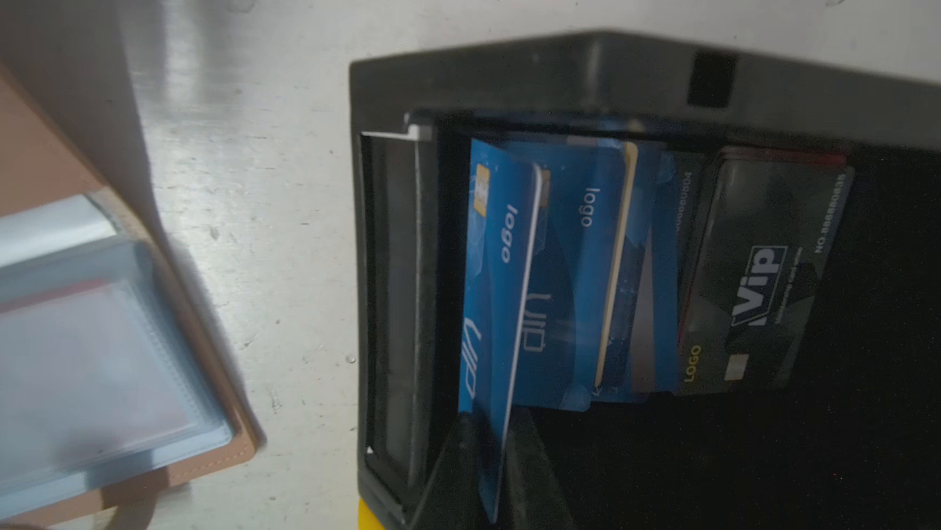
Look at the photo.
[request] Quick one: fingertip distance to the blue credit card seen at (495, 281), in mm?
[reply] The fingertips are 42 mm from the blue credit card seen at (495, 281).
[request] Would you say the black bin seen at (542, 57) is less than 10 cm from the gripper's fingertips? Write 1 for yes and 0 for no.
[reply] 1
